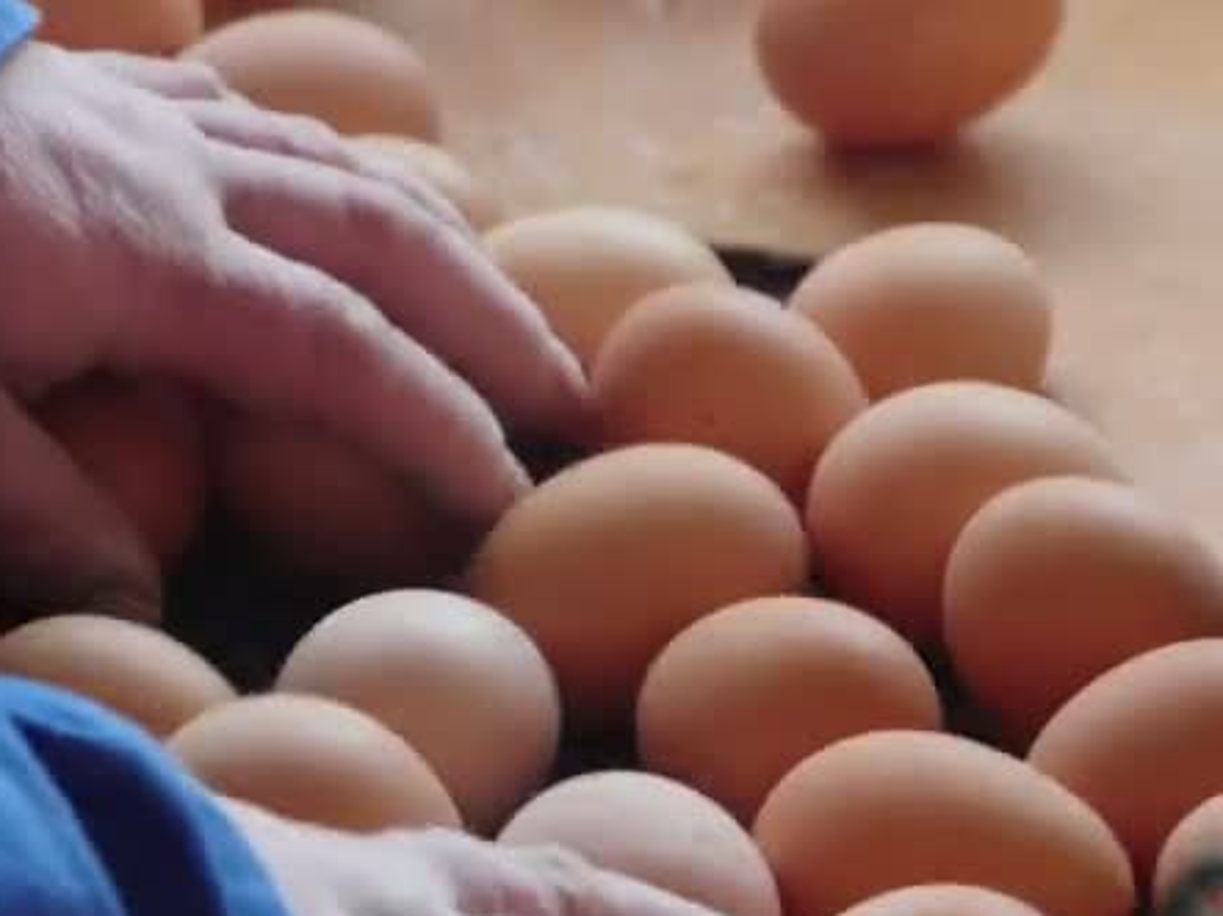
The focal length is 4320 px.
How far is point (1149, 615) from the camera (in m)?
0.740
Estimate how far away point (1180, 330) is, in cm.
87.5
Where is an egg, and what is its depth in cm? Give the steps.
Location: (635, 563)
Opposite edges: (510, 615), (784, 496)
Apparent size = √((784 - 510)² + (615 - 496)²) = 299 px
Actual size ≈ 5.2 cm
Depth = focal length · actual size / apparent size = 4320 · 5.2 / 299 = 75.1 cm
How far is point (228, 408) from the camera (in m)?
0.789
